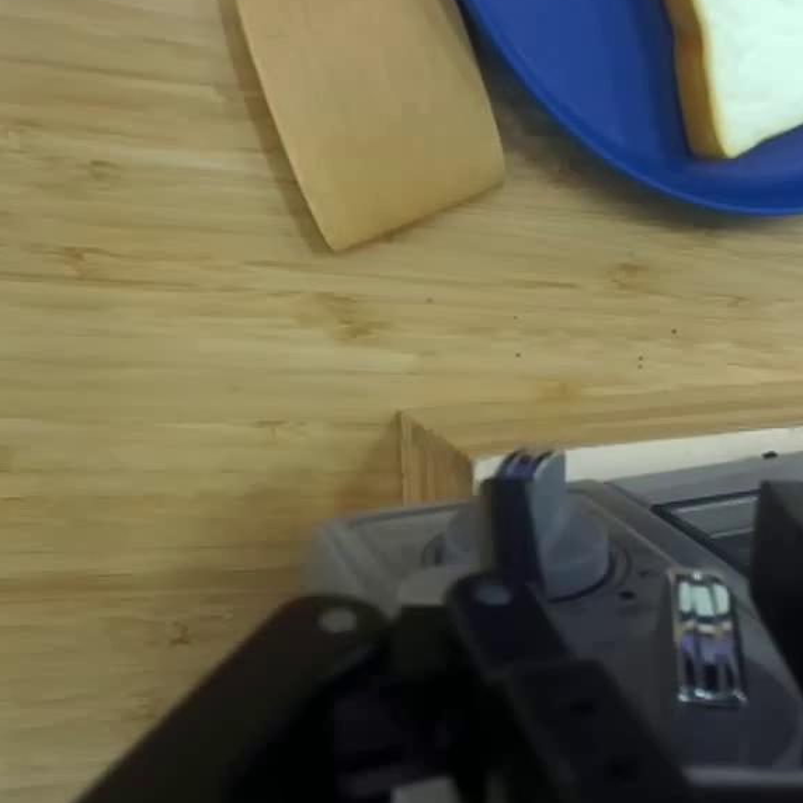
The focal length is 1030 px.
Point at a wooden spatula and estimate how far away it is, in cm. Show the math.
Location: (347, 7)
Edges: (264, 89), (461, 19)
Size in pixels = sqrt((461 - 264)^2 + (89 - 19)^2) = 209 px
True size ≈ 6.1 cm
Depth = focal length * true size / size in pixels = 1030 * 6.1 / 209 = 30.1 cm
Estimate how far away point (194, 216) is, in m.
0.290
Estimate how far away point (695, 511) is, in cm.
24.6
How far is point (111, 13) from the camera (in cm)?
27.1
